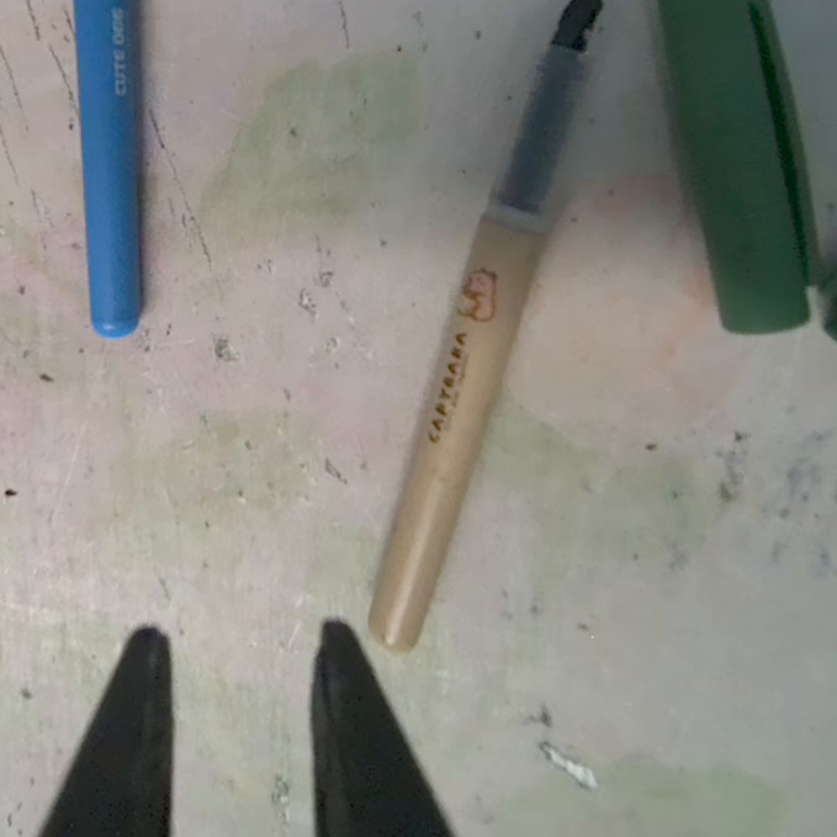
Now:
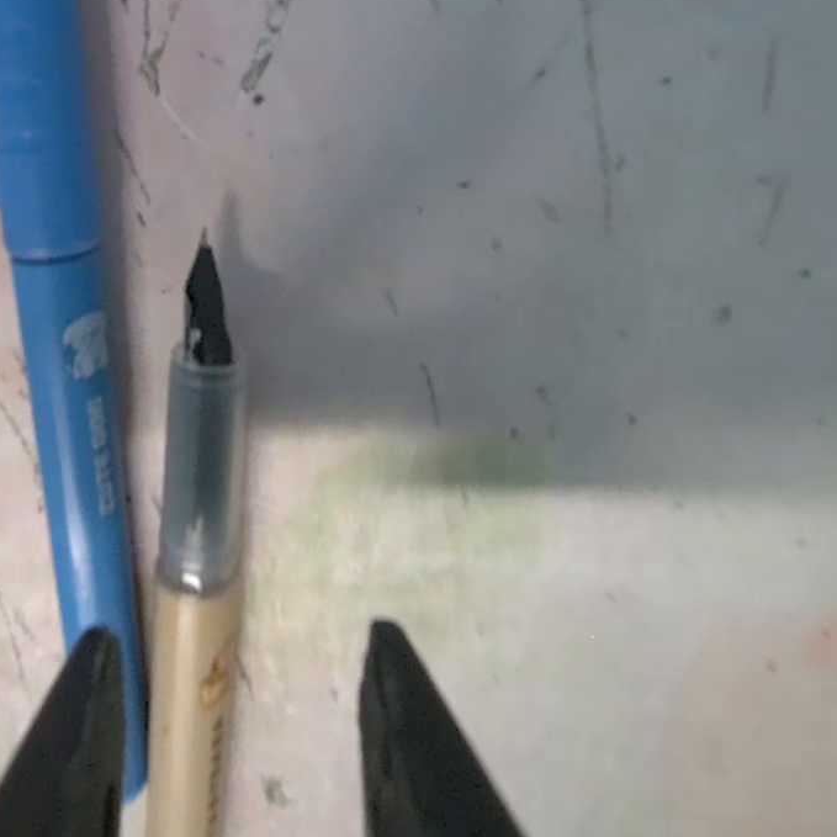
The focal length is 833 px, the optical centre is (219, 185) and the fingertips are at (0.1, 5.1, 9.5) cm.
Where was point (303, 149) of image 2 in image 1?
out of view
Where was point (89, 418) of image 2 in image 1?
[113, 21]
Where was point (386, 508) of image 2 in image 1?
[311, 111]
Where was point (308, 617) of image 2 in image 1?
[253, 202]
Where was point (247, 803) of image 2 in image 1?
[202, 360]
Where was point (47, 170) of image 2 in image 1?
out of view
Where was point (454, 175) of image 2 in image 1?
out of view
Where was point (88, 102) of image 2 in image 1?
out of view
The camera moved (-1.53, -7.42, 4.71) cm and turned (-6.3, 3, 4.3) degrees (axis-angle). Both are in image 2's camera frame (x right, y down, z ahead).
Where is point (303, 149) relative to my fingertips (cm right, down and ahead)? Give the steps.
Same point in image 1: out of view, so can't triangulate
Depth by eye ≈ 10.9 cm
Right of the camera = (x − centre x) × depth ÷ focal length = (303 − 219) × 10.9 ÷ 833 = 1.1 cm
Down from the camera = (y − centre y) × depth ÷ focal length = (149 − 185) × 10.9 ÷ 833 = -0.5 cm
From the fingertips = (right, down, depth) − fingertips = (1.1, -0.5, 10.9) − (0.1, 5.1, 9.5) = (1.0, -5.6, 1.4) cm
Would the fingertips close on that exact spot? no
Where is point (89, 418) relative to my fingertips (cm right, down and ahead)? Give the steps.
Same point in image 1: (113, 21)
Lens distortion: small
Without the rotation = (113, 21) rotated by (6.3, -3, -4.3) degrees = (49, -68)
Disparity in y = -68 − 418 = -486 px
Pixels from centre = -68 − 185 = -253 px
Depth = (focal length × move down − pixels from centre × move ahead) ÷ disparity = (833 × (-7.42) − (-253) × 4.71) ÷ (-486) = (-6180.86 − (-1191.63)) ÷ (-486) = -4989.23 ÷ (-486) = 10.3 cm
Right of the camera ≈ -1.6 cm
Down from the camera ≈ 2.7 cm
From the fingertips = (right, down, depth) − fingertips = (-1.6, 2.7, 10.3) − (0.1, 5.1, 9.5) = (-1.7, -2.4, 0.8) cm
Would the fingertips close on that exact spot? no
